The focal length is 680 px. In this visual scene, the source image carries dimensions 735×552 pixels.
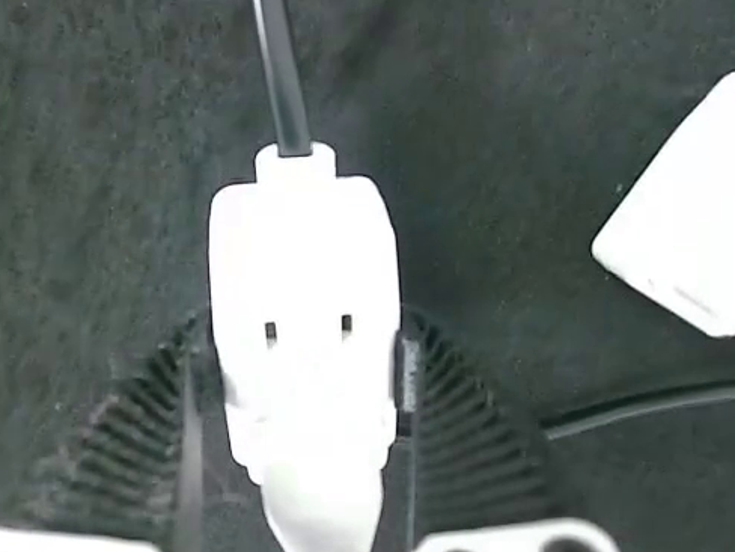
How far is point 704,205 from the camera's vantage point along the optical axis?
0.145 m

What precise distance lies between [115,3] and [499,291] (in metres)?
0.106

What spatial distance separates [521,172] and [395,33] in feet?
0.136

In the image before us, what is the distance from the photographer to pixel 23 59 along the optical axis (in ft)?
0.458

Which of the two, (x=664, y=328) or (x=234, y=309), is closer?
(x=234, y=309)

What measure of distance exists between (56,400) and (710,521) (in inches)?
6.76

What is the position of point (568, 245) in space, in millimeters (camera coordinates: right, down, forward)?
(46, -7, 160)

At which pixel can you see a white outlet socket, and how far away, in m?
[301, 254], 0.114 m

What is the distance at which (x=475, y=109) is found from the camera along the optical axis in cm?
14.8

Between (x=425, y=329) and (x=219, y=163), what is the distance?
0.060 m

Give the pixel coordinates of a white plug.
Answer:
(312, 509)

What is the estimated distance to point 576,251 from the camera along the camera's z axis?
161 mm

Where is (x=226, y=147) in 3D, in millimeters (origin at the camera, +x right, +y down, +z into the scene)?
(-31, -28, 148)

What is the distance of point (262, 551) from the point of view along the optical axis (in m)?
0.186

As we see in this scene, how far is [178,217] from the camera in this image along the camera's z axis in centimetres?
15.3

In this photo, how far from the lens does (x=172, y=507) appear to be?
3.41 inches

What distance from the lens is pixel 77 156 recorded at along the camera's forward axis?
0.483ft

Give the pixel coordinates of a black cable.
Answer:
[273, 26]

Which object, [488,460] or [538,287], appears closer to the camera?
[488,460]

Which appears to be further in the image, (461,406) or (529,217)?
(529,217)
